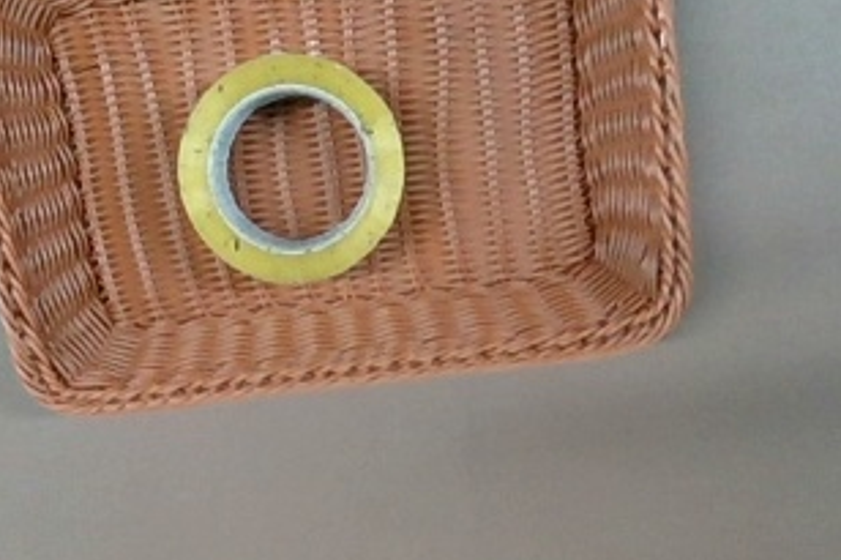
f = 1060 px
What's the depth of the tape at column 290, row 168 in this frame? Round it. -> About 58 centimeters from the camera.
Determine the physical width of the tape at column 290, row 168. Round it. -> 11 centimeters or so.
